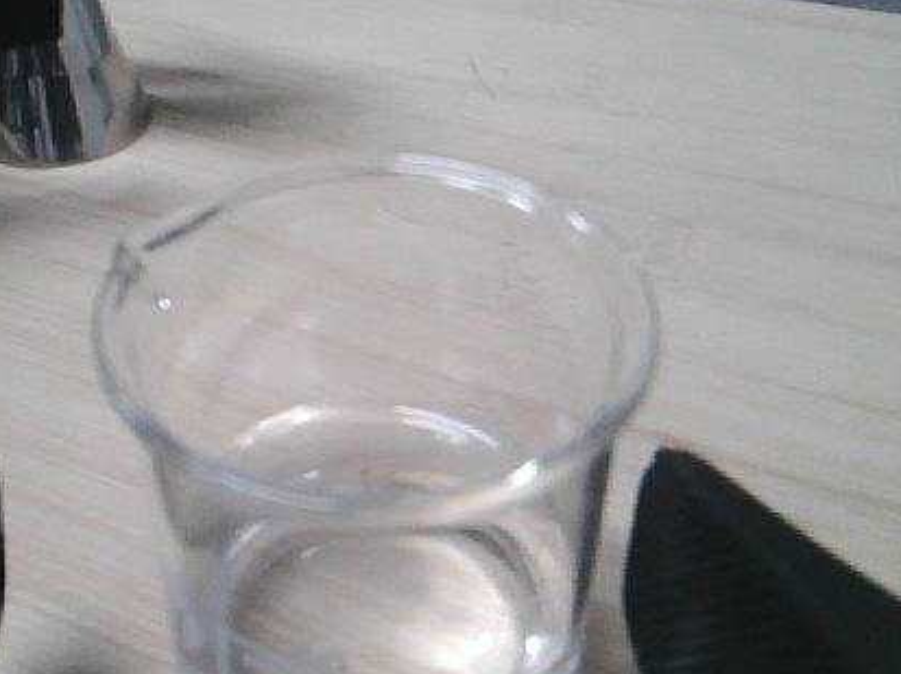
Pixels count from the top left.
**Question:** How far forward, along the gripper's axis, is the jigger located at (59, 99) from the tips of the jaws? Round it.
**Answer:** 0.12 m

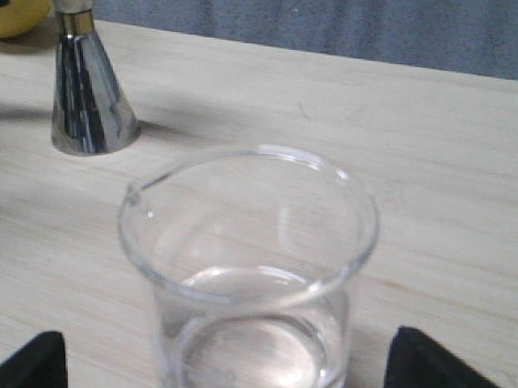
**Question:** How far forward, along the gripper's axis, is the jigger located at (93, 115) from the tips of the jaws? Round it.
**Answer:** 0.14 m

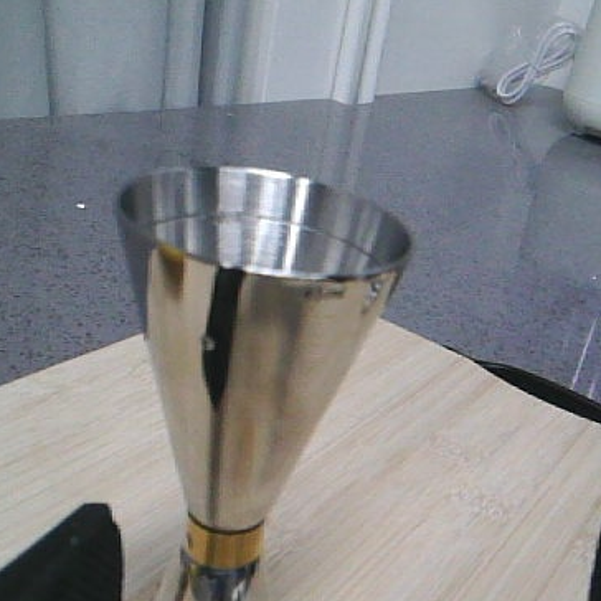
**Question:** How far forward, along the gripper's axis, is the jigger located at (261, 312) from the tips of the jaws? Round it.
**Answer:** 0.01 m

